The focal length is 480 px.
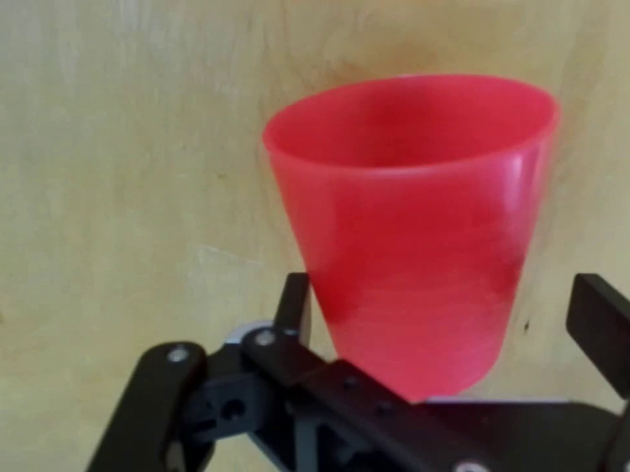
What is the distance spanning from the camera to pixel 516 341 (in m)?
0.195

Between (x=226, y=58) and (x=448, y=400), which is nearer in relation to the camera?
(x=448, y=400)

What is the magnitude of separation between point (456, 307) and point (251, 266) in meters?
0.093

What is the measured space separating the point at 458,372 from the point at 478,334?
1.5 cm

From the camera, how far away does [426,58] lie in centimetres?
15.2

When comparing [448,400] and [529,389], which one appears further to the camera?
[529,389]

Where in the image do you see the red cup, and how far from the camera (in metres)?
[415,229], 0.112 metres

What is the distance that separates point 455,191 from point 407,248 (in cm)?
1.8

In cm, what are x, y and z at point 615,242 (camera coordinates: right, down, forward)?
(11.0, 0.3, 17.0)

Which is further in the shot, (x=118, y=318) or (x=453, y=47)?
(x=118, y=318)

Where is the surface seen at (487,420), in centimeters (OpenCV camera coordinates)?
(3.2, 3.5, 8.9)

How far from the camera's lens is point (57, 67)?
171mm

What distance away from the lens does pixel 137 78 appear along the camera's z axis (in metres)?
0.169

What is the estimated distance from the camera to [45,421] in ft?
0.828

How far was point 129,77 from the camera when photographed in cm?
16.9

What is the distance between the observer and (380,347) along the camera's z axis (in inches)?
5.48

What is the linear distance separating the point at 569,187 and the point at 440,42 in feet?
0.222

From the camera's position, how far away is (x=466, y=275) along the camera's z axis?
0.121 metres
